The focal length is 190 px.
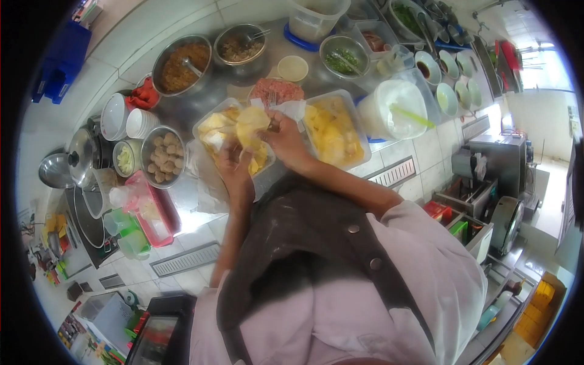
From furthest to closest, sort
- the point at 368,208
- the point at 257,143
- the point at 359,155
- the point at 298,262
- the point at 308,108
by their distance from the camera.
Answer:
the point at 359,155 > the point at 308,108 > the point at 257,143 > the point at 368,208 > the point at 298,262

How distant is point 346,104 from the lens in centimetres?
54.7

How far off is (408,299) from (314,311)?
9.5cm

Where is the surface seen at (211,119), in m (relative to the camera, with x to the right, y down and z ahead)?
(-0.272, -0.193, 0.487)

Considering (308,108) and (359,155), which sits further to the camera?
(359,155)

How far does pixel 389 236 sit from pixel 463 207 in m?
1.87

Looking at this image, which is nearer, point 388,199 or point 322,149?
point 388,199

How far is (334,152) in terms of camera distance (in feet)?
1.87

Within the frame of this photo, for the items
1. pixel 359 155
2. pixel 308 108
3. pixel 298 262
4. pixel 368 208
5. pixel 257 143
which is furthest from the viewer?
pixel 359 155

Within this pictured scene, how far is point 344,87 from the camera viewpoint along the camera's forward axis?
0.57m

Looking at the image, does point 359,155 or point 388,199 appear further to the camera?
point 359,155

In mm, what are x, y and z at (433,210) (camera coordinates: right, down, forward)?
(1268, 254, 1465)

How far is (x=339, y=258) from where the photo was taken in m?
0.18

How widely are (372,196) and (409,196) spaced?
1670mm

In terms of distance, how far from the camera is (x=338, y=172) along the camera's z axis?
37.6cm

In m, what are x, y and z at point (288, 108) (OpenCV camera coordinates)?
(-0.038, -0.206, 0.477)

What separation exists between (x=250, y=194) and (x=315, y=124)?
0.959ft

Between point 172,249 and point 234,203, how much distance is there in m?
1.92

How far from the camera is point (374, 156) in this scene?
1.60 meters

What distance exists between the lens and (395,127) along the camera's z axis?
16.86 inches

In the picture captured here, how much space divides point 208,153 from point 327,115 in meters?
0.38

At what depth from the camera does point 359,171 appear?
5.148 ft

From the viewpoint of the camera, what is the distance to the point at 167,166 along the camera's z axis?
0.47 meters
